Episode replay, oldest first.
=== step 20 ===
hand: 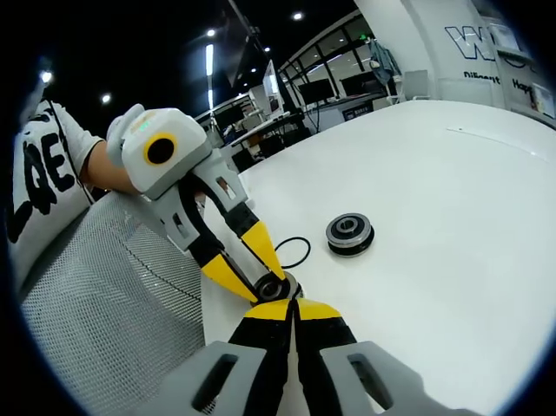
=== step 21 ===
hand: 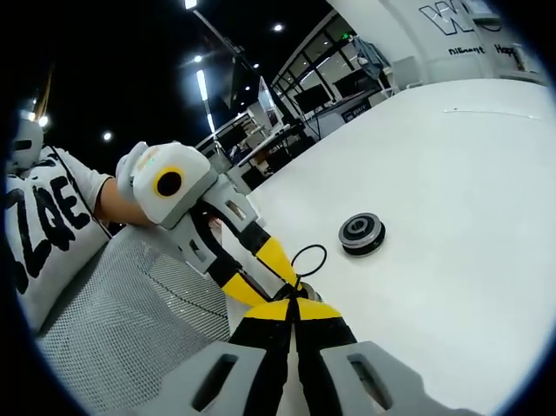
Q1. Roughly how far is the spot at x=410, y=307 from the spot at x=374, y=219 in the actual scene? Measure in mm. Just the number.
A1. 86

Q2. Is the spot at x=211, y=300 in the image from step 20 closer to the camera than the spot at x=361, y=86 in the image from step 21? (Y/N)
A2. Y

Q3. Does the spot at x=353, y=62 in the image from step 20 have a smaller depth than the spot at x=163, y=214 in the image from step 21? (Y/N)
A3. N

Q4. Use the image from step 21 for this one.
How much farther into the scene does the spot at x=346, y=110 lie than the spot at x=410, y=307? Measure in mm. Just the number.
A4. 1680

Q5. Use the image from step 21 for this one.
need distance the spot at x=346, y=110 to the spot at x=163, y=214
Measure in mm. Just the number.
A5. 2151

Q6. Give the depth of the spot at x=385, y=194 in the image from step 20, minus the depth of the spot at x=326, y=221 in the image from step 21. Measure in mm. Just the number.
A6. -32

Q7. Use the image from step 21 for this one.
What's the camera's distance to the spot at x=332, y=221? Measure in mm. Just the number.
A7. 225

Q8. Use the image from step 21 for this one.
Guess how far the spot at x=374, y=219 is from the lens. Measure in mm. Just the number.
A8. 155

